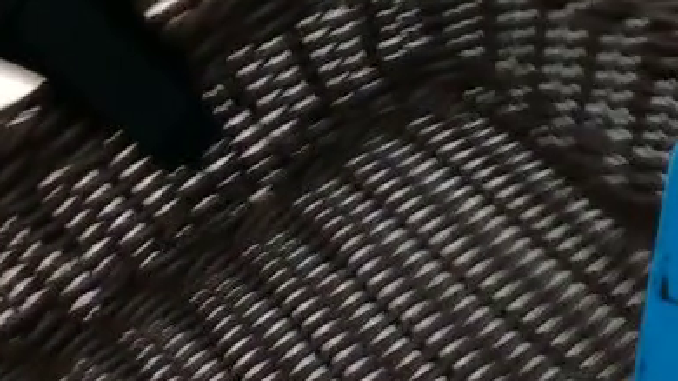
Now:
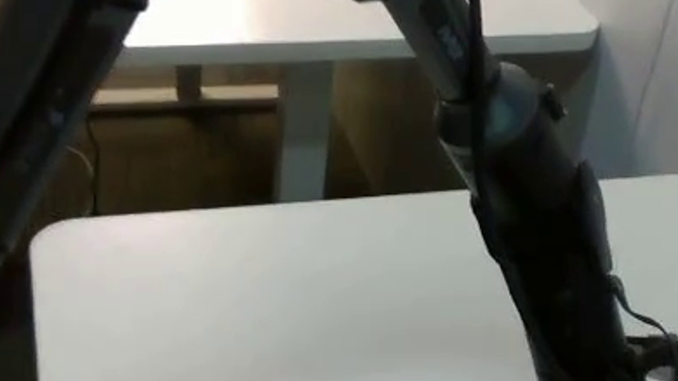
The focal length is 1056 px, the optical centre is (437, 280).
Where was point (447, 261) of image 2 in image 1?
hidden
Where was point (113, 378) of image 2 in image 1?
out of view
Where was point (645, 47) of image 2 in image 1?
out of view
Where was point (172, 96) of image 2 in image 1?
out of view
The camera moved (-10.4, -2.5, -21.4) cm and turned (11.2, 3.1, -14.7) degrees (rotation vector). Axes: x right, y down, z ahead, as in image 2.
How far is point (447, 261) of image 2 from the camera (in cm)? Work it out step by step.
Match in image 1: hidden, so can't triangulate
Depth: about 92.3 cm
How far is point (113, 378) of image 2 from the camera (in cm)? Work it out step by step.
Match in image 1: out of view, so can't triangulate
Depth: about 75.6 cm
